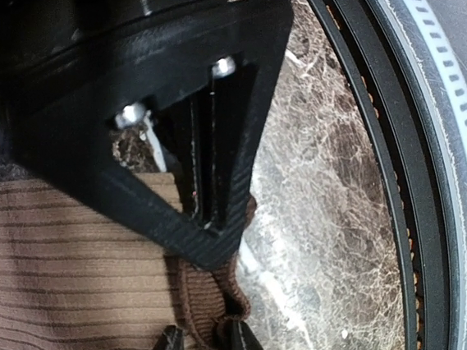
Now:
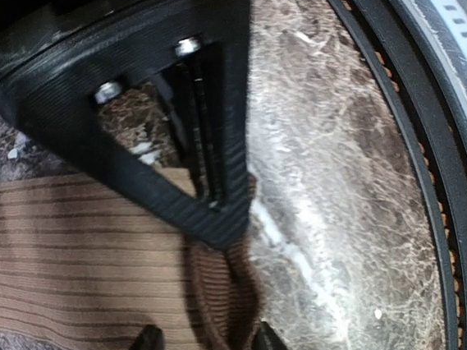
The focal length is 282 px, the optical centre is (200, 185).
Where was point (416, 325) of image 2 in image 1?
[379, 342]
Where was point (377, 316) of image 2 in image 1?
[344, 336]
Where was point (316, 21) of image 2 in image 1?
[306, 40]
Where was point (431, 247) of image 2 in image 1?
[397, 271]
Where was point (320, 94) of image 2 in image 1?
[304, 120]
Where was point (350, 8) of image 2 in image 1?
[339, 27]
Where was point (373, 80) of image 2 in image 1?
[356, 107]
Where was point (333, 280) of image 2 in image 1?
[305, 305]
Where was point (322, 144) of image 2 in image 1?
[302, 172]
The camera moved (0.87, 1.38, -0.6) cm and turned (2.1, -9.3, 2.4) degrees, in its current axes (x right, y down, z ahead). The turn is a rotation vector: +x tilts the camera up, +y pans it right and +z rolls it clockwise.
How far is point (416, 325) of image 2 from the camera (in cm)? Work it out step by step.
Same point in image 1: (379, 342)
Lens distortion: too large to triangulate
Depth: about 9.9 cm
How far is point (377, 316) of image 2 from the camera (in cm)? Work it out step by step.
Same point in image 1: (344, 336)
Lens distortion: too large to triangulate
Depth: about 10.1 cm
